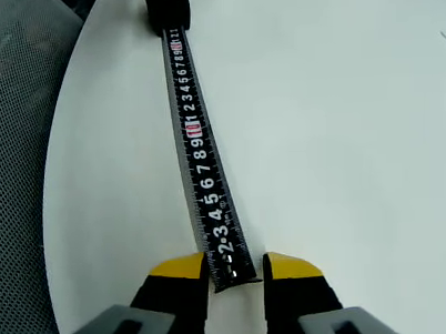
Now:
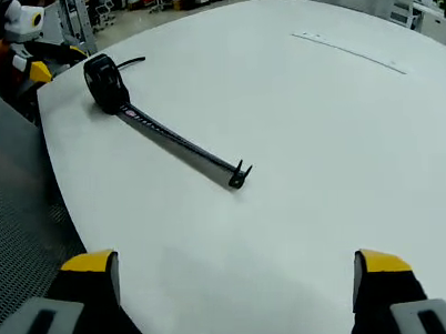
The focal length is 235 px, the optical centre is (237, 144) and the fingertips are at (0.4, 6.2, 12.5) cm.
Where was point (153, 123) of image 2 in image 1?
[188, 70]
